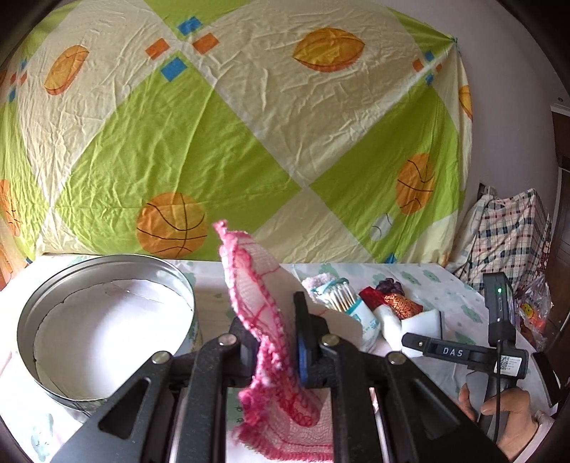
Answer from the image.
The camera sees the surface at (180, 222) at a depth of 37.4 cm.
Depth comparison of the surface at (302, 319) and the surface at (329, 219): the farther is the surface at (329, 219).
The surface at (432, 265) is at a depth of 54.1 cm.
